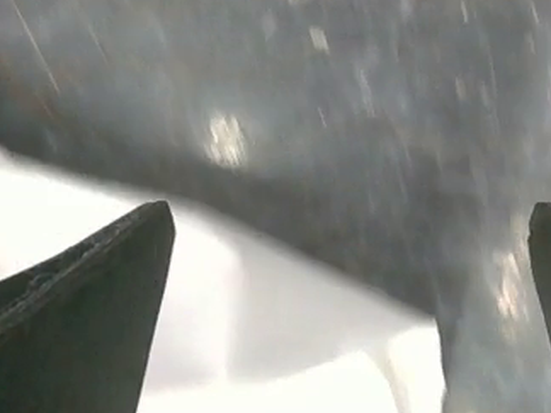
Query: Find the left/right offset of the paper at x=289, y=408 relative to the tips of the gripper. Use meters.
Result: 0.027 metres left
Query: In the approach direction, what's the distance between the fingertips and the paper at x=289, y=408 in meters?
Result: ~0.013 metres
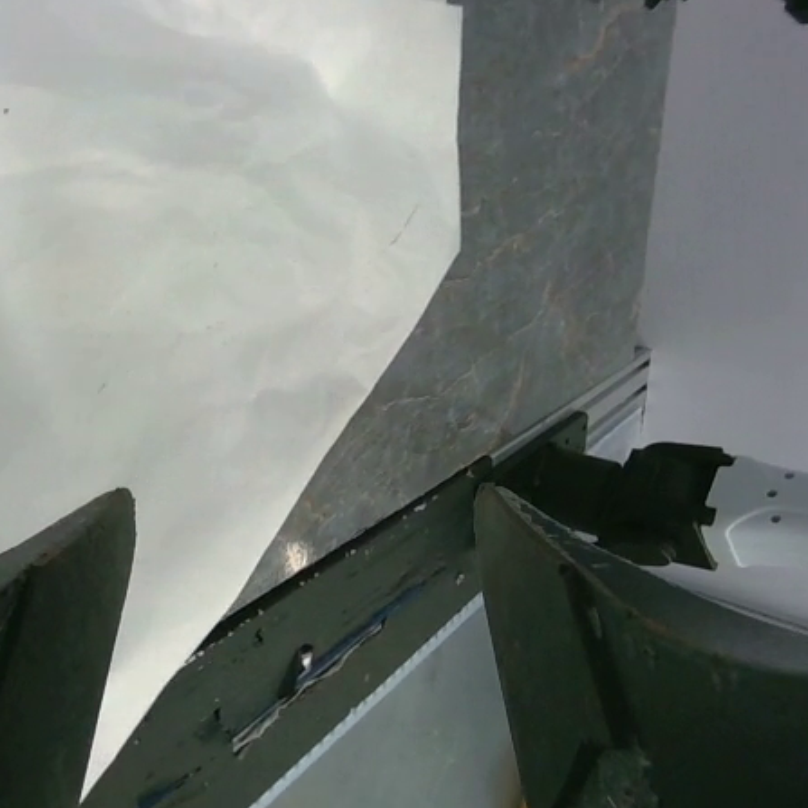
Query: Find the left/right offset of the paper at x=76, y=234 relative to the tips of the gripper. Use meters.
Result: 0.078 metres left
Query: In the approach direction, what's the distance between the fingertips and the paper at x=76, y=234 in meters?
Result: ~0.120 metres
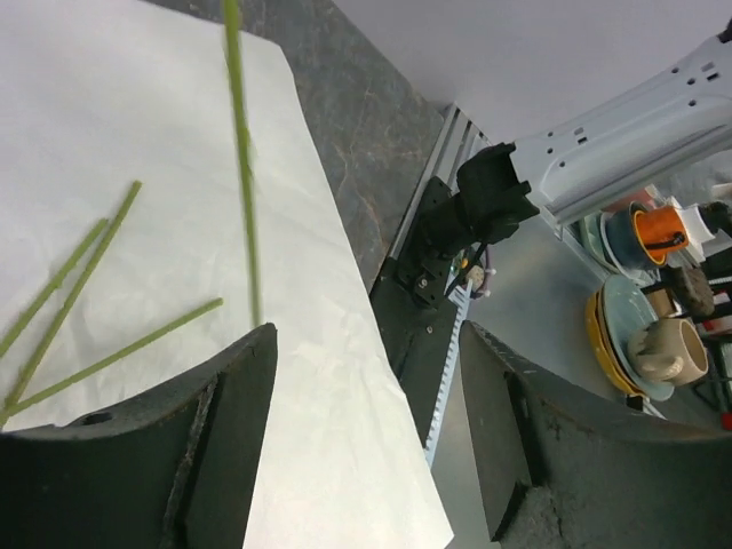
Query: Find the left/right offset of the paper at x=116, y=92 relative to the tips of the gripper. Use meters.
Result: 0.215 metres left
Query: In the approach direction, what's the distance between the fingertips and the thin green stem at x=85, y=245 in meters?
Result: ~0.137 metres
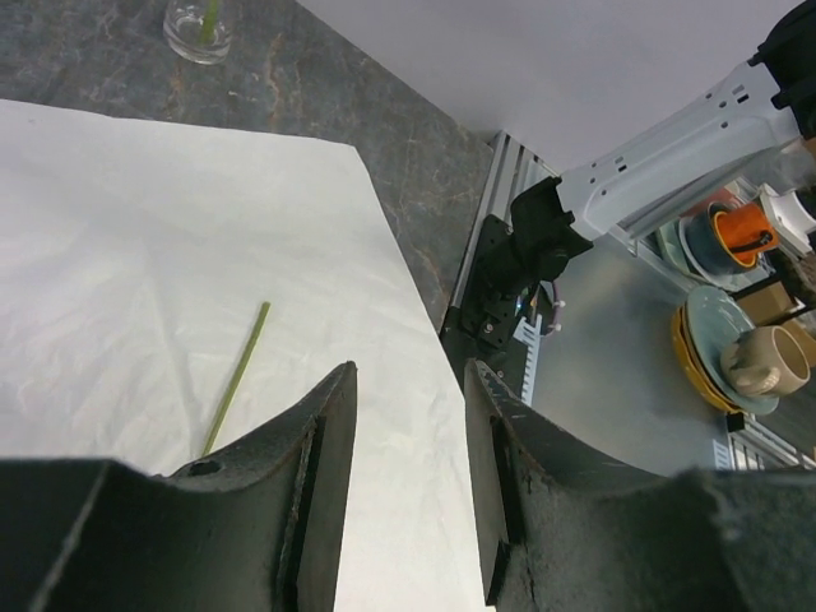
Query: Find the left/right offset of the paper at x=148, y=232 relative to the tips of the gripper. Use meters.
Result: 0.226 metres left
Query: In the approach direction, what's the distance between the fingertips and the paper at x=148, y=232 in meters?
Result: ~0.240 metres
